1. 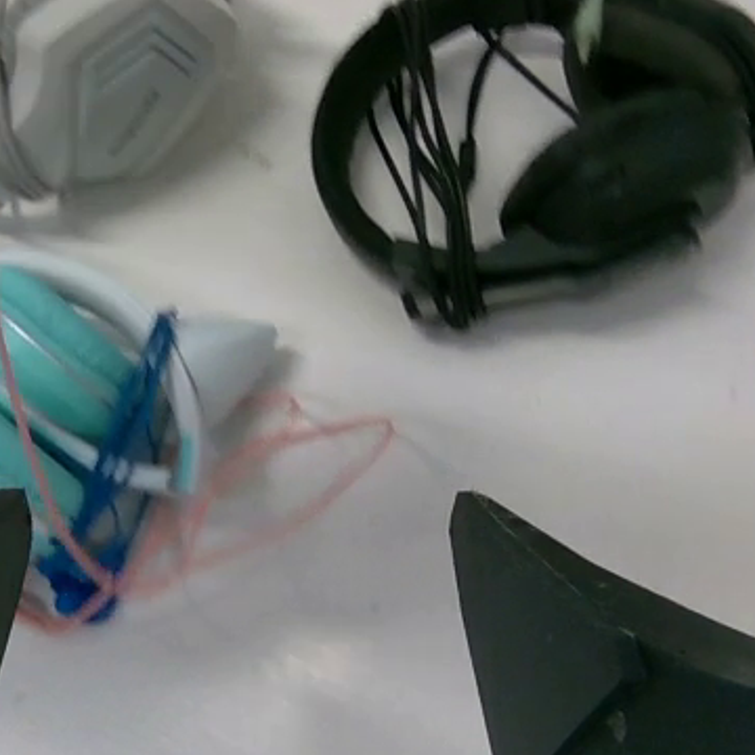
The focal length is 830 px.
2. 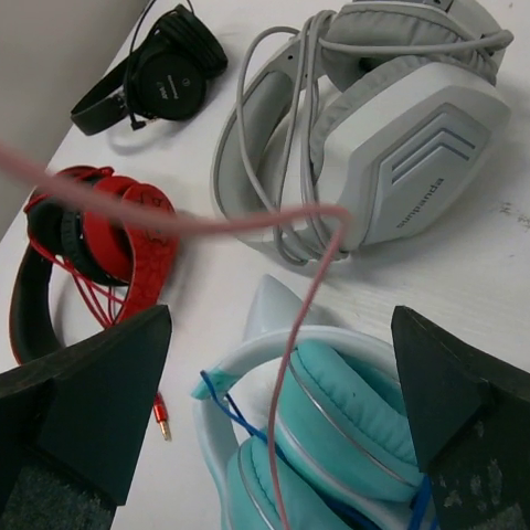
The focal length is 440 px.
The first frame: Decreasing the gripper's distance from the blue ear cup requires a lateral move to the left.
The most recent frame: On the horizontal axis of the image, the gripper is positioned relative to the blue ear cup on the left.
